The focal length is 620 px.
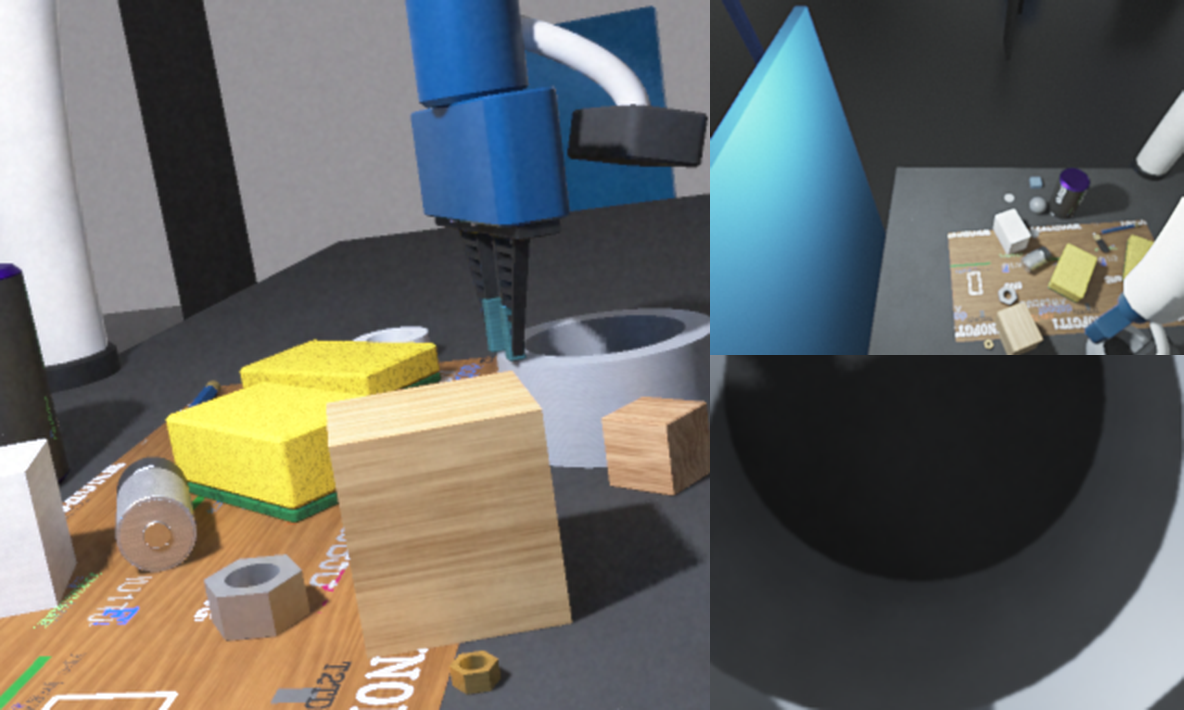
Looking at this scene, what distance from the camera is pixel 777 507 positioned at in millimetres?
132

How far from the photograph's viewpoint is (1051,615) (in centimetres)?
10.1

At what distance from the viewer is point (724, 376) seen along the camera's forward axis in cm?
12.3

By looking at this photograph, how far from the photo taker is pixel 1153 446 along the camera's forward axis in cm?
8.9

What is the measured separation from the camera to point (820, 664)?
0.332ft

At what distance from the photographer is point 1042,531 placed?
131 millimetres

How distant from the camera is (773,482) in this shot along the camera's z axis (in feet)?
0.43
